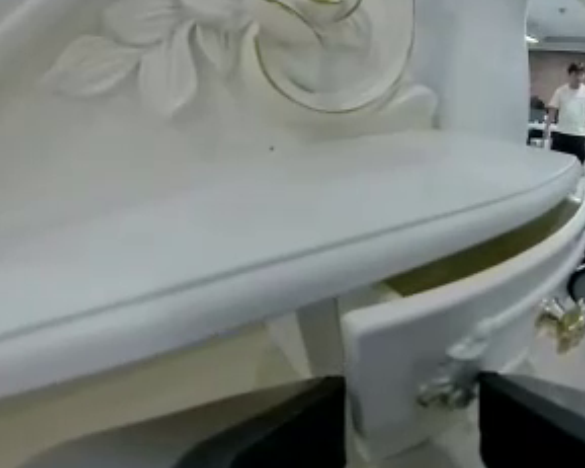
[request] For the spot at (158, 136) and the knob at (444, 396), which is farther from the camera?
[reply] spot at (158, 136)
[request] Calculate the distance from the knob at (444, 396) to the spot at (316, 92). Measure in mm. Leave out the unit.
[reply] 176
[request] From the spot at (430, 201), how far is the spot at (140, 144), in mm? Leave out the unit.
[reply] 146
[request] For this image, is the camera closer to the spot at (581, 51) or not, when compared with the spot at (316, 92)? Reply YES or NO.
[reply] NO
